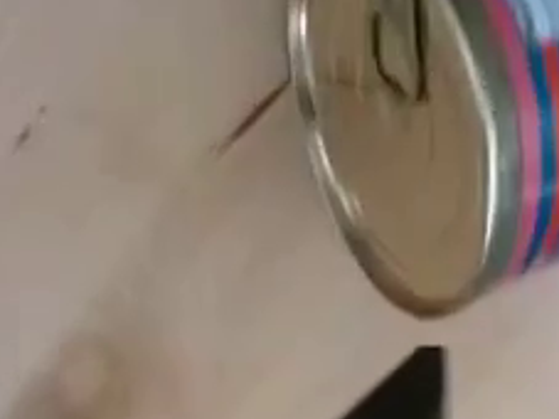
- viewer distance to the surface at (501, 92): 4.8 in
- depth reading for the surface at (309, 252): 8.2 in
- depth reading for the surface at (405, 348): 8.8 in
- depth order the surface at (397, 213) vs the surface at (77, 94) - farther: the surface at (77, 94)
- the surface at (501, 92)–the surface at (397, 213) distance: 1.7 in
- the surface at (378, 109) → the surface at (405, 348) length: 3.6 in
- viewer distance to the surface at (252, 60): 7.7 in
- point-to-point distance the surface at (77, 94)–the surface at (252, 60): 1.6 in
